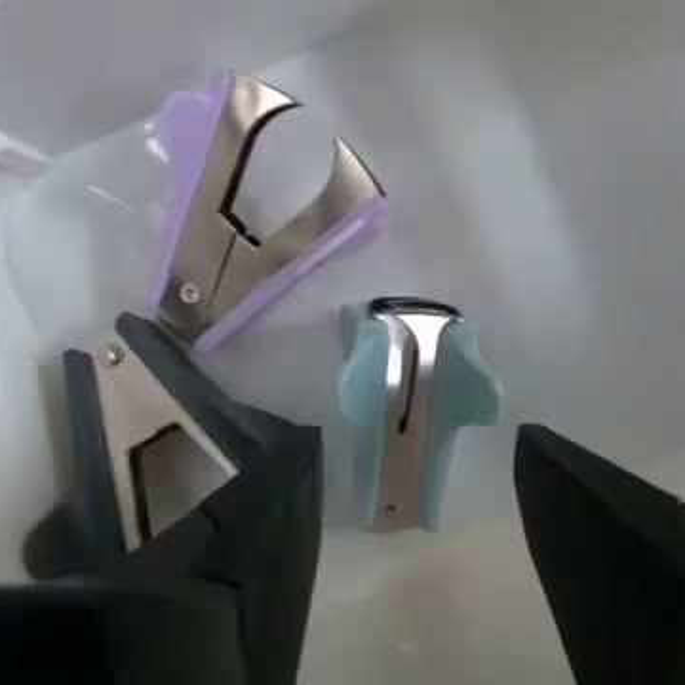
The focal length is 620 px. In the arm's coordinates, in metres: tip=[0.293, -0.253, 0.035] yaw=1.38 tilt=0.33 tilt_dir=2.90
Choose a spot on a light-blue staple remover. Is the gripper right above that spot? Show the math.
Light-blue staple remover: pixel (411, 404)
Spot straight below the gripper: (419, 432)
Error right in the picture ~ -0.002 m
Error up in the picture ~ 0.006 m
Picture right, in the arm's axes = (cos(yaw), sin(yaw)) = (cos(1.38), sin(1.38)) = (0.190, 0.982)
Picture up, in the arm's axes = (-sin(yaw), cos(yaw)) = (-0.982, 0.190)
Move = error right * picture right + error up * picture up = -0.002 * (0.190, 0.982) + 0.006 * (-0.982, 0.190) = (-0.006, -0.001) m
Goal = tip + move = (0.293, -0.253) + (-0.006, -0.001) = (0.287, -0.254) m
Distance to move = sqrt((-0.006)**2 + (-0.001)**2) = 0.006 m
Lined up (within 0.02 m)? 0.006 < 0.02, so yes
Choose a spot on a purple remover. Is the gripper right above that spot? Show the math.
Purple remover: pixel (202, 234)
Spot straight below the gripper: (419, 432)
Error right in the picture ~ -0.045 m
Error up in the picture ~ 0.040 m
Picture right, in the arm's axes = (cos(yaw), sin(yaw)) = (cos(1.38), sin(1.38)) = (0.190, 0.982)
Picture up, in the arm's axes = (-sin(yaw), cos(yaw)) = (-0.982, 0.190)
Move = error right * picture right + error up * picture up = -0.045 * (0.190, 0.982) + 0.040 * (-0.982, 0.190) = (-0.048, -0.037) m
Goal = tip + move = (0.293, -0.253) + (-0.048, -0.037) = (0.245, -0.290) m
Distance to move = sqrt((-0.048)**2 + (-0.037)**2) = 0.061 m
Lined up (within 0.02 m)? 0.061 >= 0.02, so no
